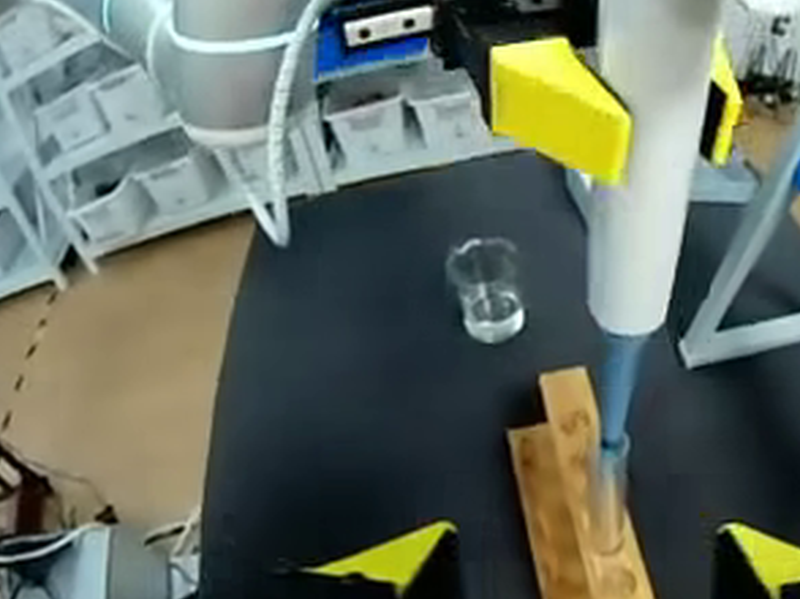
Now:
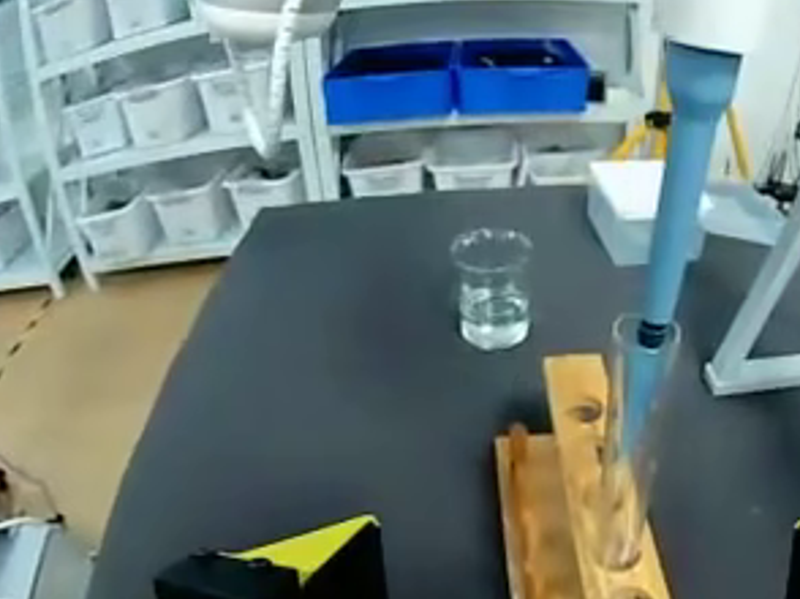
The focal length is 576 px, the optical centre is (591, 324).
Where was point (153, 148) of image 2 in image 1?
[133, 129]
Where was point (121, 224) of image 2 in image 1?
[113, 207]
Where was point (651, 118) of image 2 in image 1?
hidden
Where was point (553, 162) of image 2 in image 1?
hidden
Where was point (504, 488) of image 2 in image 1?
[520, 476]
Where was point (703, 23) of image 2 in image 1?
[618, 311]
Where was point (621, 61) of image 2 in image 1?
out of view
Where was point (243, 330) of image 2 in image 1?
[272, 347]
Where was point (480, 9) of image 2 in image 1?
out of view
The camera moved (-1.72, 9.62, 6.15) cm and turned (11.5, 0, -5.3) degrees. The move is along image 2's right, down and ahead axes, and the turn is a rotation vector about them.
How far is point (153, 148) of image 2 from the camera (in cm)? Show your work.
Same point in image 1: (133, 129)
Lens distortion: too large to triangulate
Depth ≈ 152.7 cm
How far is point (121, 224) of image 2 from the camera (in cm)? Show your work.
Same point in image 1: (113, 207)
Lens distortion: too large to triangulate
Depth ≈ 158.2 cm
